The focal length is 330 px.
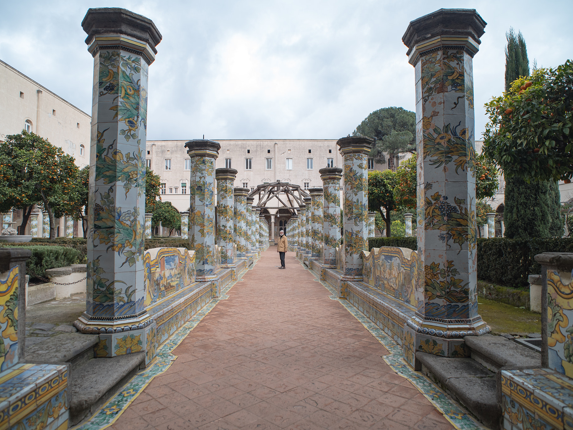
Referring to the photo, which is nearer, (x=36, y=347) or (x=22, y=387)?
(x=22, y=387)

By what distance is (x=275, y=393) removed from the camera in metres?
3.05

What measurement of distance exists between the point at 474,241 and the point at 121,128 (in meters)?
4.01

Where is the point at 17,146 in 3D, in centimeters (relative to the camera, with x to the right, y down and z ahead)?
(-1102, -281, 1319)

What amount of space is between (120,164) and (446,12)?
12.8 feet

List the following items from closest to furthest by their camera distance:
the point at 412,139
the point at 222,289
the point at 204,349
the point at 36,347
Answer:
1. the point at 36,347
2. the point at 204,349
3. the point at 222,289
4. the point at 412,139

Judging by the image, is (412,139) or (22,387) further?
(412,139)

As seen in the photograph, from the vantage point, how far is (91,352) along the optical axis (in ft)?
10.8

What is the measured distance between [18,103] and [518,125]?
2726 centimetres

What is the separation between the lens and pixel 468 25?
364 cm

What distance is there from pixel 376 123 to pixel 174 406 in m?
44.2

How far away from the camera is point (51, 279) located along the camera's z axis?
6.23 m

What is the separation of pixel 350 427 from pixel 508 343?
1.83 m

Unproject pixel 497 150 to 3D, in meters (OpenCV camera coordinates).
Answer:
(3.13, -0.95, 5.02)

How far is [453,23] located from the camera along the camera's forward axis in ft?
12.0

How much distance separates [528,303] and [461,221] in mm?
3311

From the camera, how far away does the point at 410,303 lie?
4.76 meters

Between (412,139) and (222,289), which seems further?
(412,139)

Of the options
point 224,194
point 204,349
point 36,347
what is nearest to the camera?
point 36,347

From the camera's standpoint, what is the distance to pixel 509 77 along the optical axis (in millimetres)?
11875

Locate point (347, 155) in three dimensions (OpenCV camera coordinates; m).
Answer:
(1.43, -1.40, 7.84)

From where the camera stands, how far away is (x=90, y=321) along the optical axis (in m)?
3.47

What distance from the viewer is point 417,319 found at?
12.2 feet
